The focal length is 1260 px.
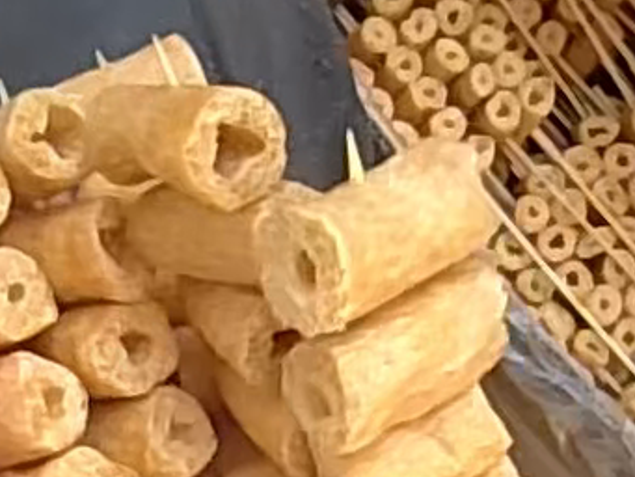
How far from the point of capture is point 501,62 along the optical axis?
60.5 cm

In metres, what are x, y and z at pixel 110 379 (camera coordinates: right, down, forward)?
(-0.037, 0.026, 0.228)

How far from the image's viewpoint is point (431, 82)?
1.971 feet

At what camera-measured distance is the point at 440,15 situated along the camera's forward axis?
60.6 cm

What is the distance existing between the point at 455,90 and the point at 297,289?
42.3 cm

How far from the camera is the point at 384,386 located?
7.83 inches

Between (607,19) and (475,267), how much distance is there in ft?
1.53

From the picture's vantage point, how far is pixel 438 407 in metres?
0.22

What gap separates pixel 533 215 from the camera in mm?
611

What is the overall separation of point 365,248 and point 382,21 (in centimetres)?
42.5

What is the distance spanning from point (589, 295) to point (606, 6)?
0.15m

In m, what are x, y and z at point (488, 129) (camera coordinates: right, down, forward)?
(0.081, -0.051, 0.595)

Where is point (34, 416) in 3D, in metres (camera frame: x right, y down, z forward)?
(-0.048, 0.030, 0.216)

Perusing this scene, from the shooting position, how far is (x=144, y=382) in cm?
23.3

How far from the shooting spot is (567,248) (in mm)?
610

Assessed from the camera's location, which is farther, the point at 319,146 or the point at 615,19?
the point at 615,19

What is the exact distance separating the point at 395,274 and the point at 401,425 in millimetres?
33

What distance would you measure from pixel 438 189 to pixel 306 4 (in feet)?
0.67

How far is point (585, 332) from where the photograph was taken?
0.61 metres
